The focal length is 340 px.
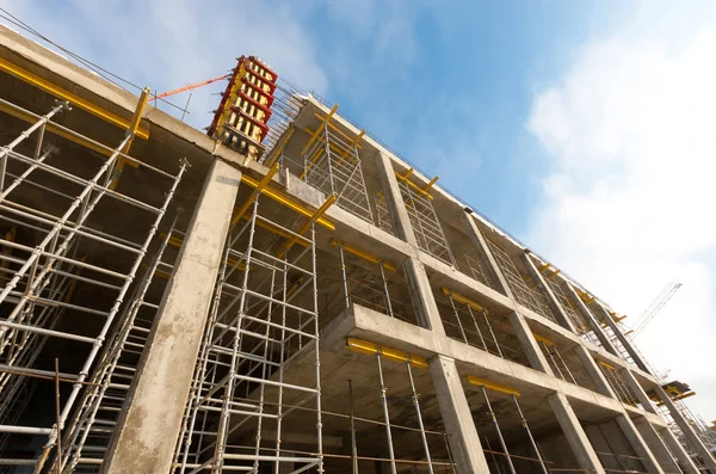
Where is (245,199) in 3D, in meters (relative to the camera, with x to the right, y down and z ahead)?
(-2.29, -0.75, 6.96)

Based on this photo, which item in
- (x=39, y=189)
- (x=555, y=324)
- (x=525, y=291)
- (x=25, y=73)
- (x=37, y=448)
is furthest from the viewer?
(x=525, y=291)

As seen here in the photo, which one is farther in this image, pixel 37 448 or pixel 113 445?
pixel 37 448

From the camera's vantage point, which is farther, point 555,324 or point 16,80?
point 555,324

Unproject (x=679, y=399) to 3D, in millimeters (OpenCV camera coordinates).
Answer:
(17152, 8656, 18234)

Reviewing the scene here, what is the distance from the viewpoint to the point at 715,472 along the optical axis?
14.2 metres

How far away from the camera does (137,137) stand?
577 cm

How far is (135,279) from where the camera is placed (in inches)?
323

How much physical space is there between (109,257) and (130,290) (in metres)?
1.43

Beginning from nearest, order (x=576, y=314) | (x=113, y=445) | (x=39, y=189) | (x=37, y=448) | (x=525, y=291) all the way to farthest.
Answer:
(x=113, y=445)
(x=39, y=189)
(x=37, y=448)
(x=525, y=291)
(x=576, y=314)

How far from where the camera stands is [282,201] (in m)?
6.94

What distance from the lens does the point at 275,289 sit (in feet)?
28.2

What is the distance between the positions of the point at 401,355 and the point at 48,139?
7325mm

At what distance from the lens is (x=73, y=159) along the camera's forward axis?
604 centimetres

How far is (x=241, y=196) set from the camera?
6910mm

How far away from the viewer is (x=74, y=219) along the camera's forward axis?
707 centimetres

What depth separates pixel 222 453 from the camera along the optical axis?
12.4ft

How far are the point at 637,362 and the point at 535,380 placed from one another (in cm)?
1456

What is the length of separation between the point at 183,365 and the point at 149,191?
13.8 ft

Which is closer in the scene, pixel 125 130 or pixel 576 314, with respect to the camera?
pixel 125 130

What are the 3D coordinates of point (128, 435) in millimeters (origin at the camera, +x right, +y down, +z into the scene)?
(-2148, 1853, 3197)

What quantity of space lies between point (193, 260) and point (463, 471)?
18.2ft

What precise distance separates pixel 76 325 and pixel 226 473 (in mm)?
5471
